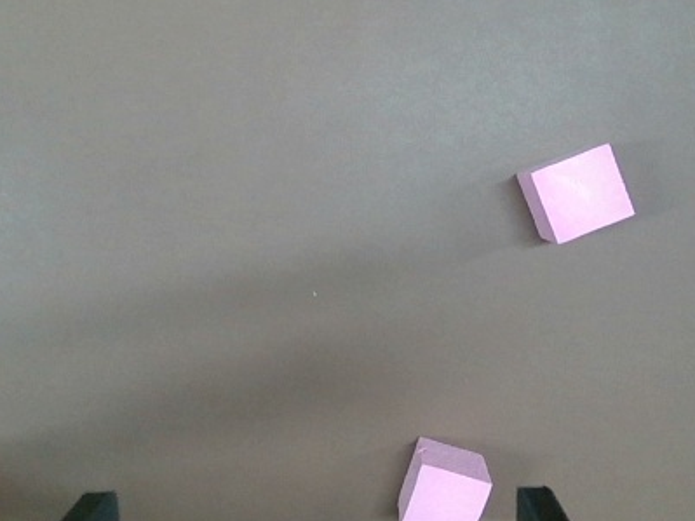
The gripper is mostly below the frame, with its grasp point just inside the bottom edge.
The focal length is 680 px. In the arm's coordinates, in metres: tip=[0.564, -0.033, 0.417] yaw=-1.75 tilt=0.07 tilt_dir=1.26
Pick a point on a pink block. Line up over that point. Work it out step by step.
Pink block: at (448, 485)
Where the gripper would land: (379, 268)
Offset right in the image ~ 0.056 m
Offset up in the image ~ -0.169 m
Image right, in the arm's axes = (cos(yaw), sin(yaw)) = (cos(-1.75), sin(-1.75)) = (-0.178, -0.984)
Image up, in the arm's axes = (-sin(yaw), cos(yaw)) = (0.984, -0.178)
Move = offset right * image right + offset up * image up = 0.056 * (-0.178, -0.984) + (-0.169) * (0.984, -0.178) = (-0.176, -0.025) m
Goal = tip + move = (0.564, -0.033) + (-0.176, -0.025) = (0.388, -0.058) m
Distance to move = sqrt((-0.176)**2 + (-0.025)**2) = 0.178 m
Already lined up (within 0.02 m)? 0.178 >= 0.02, so no
